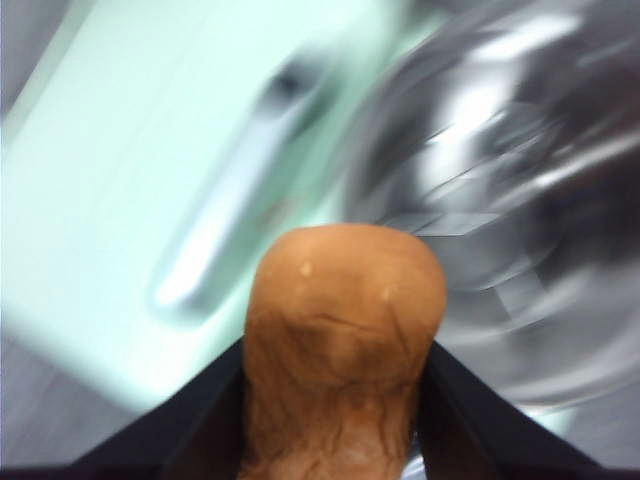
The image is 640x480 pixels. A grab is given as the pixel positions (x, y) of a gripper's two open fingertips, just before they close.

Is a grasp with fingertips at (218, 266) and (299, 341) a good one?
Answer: No

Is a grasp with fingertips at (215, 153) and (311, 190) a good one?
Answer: Yes

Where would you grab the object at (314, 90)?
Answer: [[214, 164], [299, 200]]

